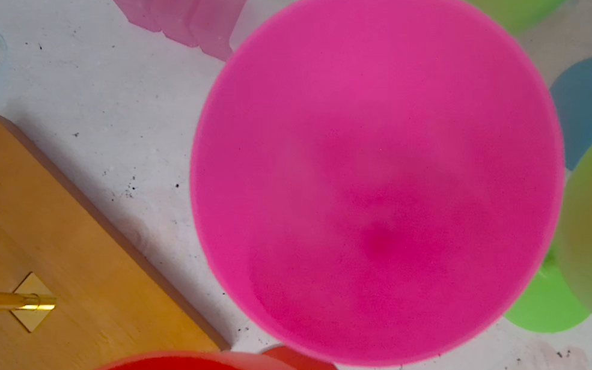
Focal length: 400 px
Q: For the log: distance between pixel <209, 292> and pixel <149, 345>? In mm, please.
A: 44
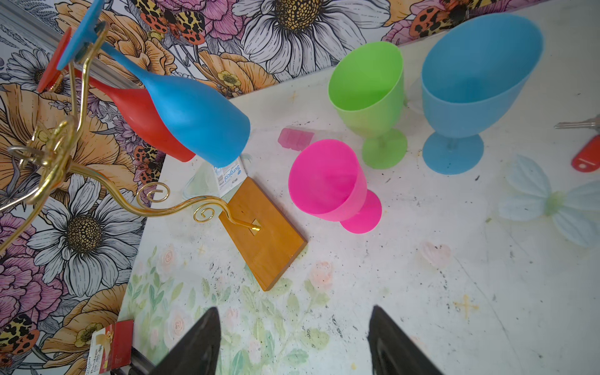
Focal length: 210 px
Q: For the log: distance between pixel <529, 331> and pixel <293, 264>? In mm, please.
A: 316
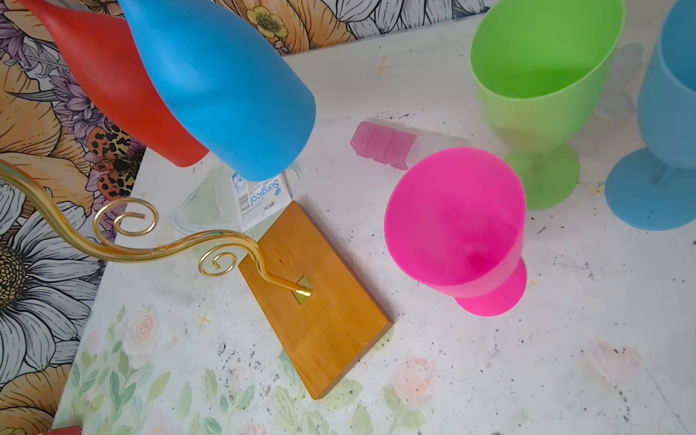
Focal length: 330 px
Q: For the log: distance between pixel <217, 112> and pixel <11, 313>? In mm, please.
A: 654
